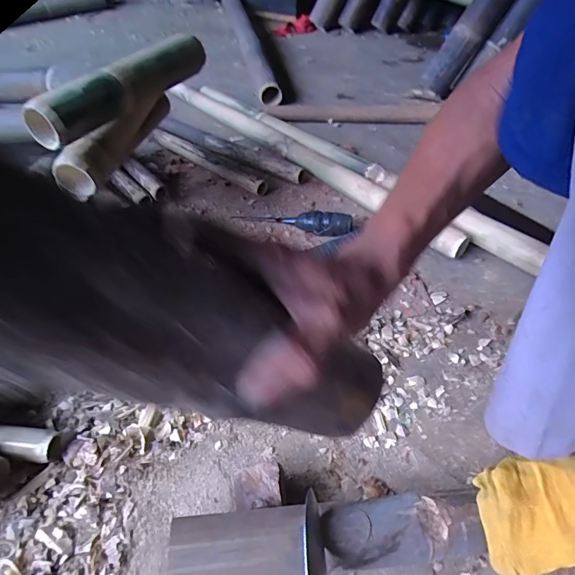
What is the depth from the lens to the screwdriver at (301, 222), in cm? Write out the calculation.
Opposite edges: (233, 216), (354, 227)
Real size parallel to the image plane ~ 19.9 cm
Apparent size = sqrt((354 - 233)**2 + (227 - 216)**2) = 121 px
Focal length ~ 400 px
Distance = focal length * real size / apparent size = 400 * 19.9 / 121 = 65.8 cm
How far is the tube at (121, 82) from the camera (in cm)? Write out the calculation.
Opposite edges: (29, 132), (203, 45)
Real size parallel to the image plane ~ 24.6 cm
Apparent size = sqrt((203 - 29)**2 + (132 - 45)**2) = 195 px
Distance = focal length * real size / apparent size = 400 * 24.6 / 195 = 50.5 cm
